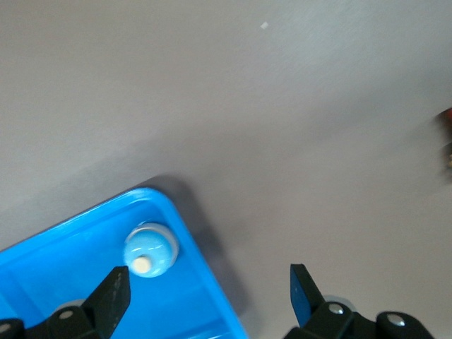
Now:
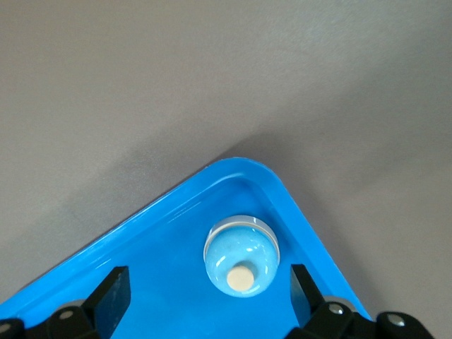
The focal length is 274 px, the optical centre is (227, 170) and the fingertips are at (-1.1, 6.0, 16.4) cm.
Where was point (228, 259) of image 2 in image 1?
[136, 252]
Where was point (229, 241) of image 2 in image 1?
[140, 240]
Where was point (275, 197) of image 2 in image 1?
[170, 216]
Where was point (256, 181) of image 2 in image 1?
[158, 204]
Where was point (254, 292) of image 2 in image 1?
[154, 274]
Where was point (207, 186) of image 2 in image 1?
[127, 203]
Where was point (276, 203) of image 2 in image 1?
[171, 220]
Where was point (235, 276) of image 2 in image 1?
[138, 263]
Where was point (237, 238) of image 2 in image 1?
[145, 239]
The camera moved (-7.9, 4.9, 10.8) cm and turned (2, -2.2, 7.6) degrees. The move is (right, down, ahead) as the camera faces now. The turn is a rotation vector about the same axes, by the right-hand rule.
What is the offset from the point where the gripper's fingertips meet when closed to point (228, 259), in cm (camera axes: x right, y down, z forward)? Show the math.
Same point in image 1: (136, 252)
Lens distortion: small
With the camera's turn undone = (136, 252) rotated by (-2, 2.2, -7.6) degrees = (159, 272)
Disparity in x = 159 - 228 = -69 px
Pixels from centre = 159 - 227 = -68 px
Depth = (focal length * move right - pixels from centre * move ahead) / disparity = (274 * (-7.9) - (-68) * 10.8) / (-69) = (-2164.6 - (-734.4)) / (-69) = -1430.2 / (-69) = 20.7 cm
Right of the camera = (x - centre x) * depth / focal length = (228 - 227) * 20.7 / 274 = 0.1 cm
Down from the camera = (y - centre y) * depth / focal length = (259 - 170) * 20.7 / 274 = 6.7 cm
From the fingertips = (right, down, depth) - fingertips = (0.1, 6.7, 20.7) - (-1.1, 6.0, 16.4) = (1.2, 0.7, 4.3) cm
Is that point where the fingertips would close? no
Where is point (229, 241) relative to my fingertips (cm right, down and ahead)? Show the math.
Same point in image 1: (140, 240)
Lens distortion: small
With the camera's turn undone = (140, 240) rotated by (-2, 2.2, -7.6) degrees = (161, 260)
Disparity in x = 161 - 229 = -68 px
Pixels from centre = 161 - 227 = -66 px
Depth = (focal length * move right - pixels from centre * move ahead) / disparity = (274 * (-7.9) - (-66) * 10.8) / (-68) = (-2164.6 - (-712.8)) / (-68) = -1451.8 / (-68) = 21.3 cm
Right of the camera = (x - centre x) * depth / focal length = (229 - 227) * 21.3 / 274 = 0.2 cm
Down from the camera = (y - centre y) * depth / focal length = (241 - 170) * 21.3 / 274 = 5.5 cm
From the fingertips = (right, down, depth) - fingertips = (0.2, 5.5, 21.3) - (-1.1, 6.0, 16.4) = (1.3, -0.5, 4.9) cm
Is that point where the fingertips would close? no
